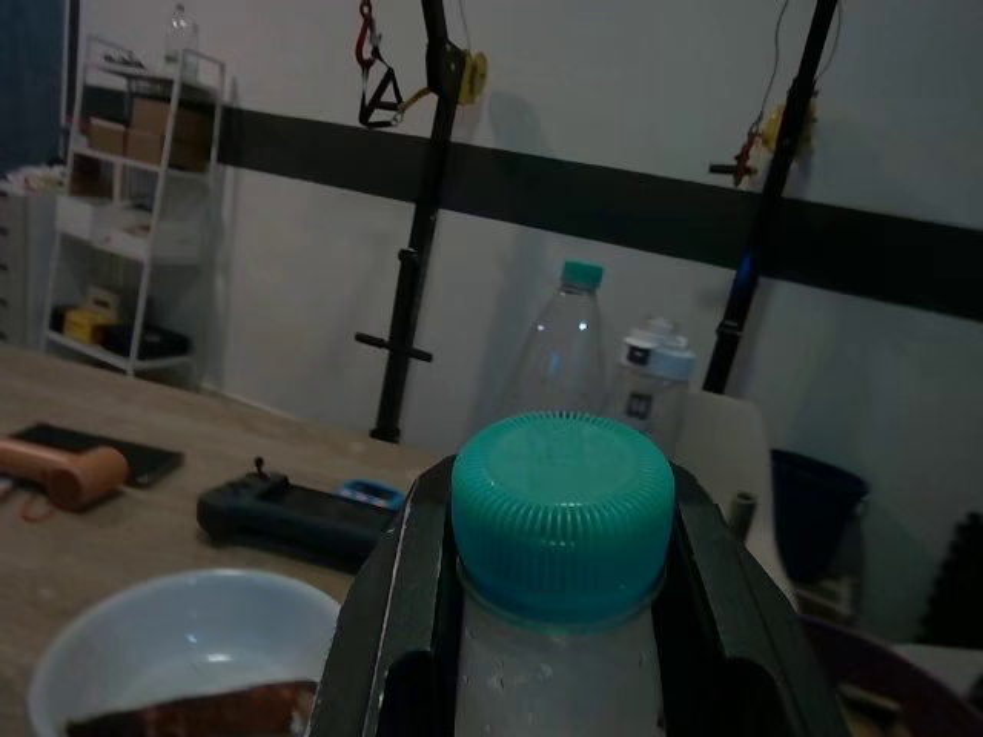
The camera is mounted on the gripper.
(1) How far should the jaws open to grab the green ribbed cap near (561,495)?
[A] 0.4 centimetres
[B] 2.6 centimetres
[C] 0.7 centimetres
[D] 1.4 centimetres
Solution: [B] 2.6 centimetres
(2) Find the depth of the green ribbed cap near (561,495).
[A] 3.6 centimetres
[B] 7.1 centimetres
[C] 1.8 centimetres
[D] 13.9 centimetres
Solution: [B] 7.1 centimetres
